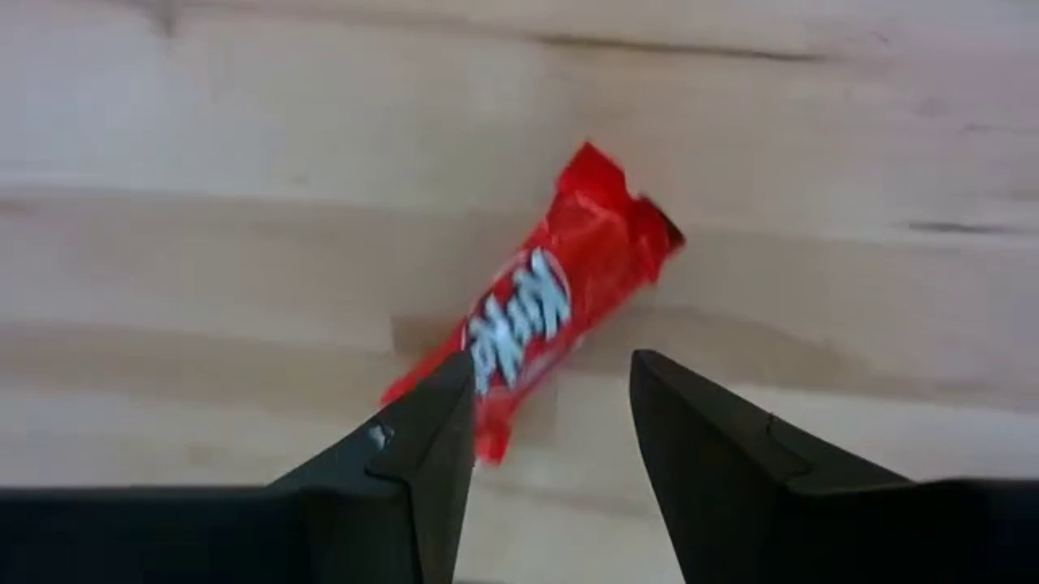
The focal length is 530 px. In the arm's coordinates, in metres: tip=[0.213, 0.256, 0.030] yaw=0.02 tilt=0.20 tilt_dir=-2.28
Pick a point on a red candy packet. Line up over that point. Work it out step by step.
Red candy packet: at (536, 317)
Spot straight below the gripper: (573, 318)
Gap right in the image: about -0.009 m
Gap up in the image: about 0.000 m
Image right, in the arm's axes = (cos(yaw), sin(yaw)) = (cos(0.02), sin(0.02)) = (1.000, 0.020)
Image up, in the arm's axes = (-sin(yaw), cos(yaw)) = (-0.020, 1.000)
Move = gap right * image right + gap up * image up = -0.009 * (1.000, 0.020) + 0.000 * (-0.020, 1.000) = (-0.009, 0.000) m
Target = tip + move = (0.213, 0.256) + (-0.009, 0.000) = (0.204, 0.256) m
Distance to move = sqrt((-0.009)^2 + 0.000^2) = 0.009 m
Lined up already (within 0.02 m)? 0.009 < 0.02, so yes
